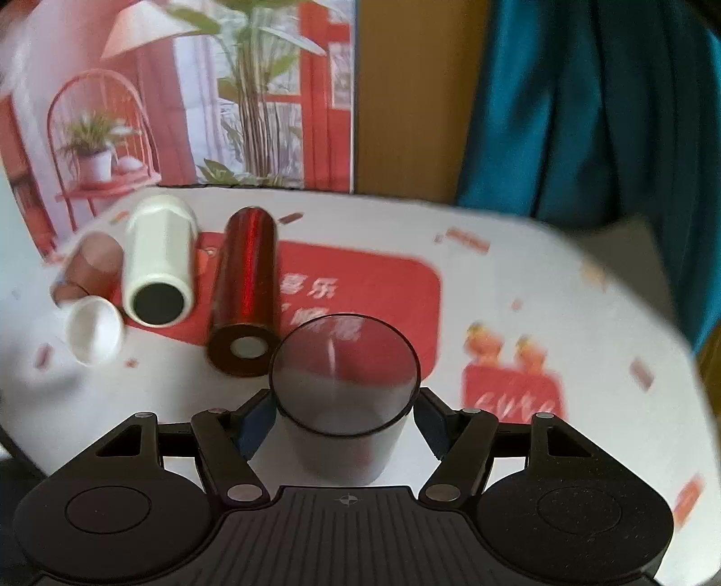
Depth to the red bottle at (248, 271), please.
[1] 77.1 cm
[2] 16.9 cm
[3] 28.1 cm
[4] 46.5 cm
[3] 28.1 cm

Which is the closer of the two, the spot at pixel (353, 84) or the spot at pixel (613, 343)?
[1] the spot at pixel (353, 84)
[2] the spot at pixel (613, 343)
[2] the spot at pixel (613, 343)

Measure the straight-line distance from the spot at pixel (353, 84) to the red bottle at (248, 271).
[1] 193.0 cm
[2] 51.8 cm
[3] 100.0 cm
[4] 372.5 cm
[2] 51.8 cm

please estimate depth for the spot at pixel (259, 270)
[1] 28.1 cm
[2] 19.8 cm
[1] 28.1 cm

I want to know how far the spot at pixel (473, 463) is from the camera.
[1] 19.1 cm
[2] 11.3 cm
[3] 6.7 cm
[3] 6.7 cm

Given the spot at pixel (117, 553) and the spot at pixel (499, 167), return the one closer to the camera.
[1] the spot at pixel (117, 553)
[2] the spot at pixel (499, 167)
[1] the spot at pixel (117, 553)

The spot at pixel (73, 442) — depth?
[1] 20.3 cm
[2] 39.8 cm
[1] 20.3 cm

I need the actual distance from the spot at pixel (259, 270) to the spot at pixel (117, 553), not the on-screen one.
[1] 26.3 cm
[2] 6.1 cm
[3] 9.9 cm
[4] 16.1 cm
[1] 26.3 cm

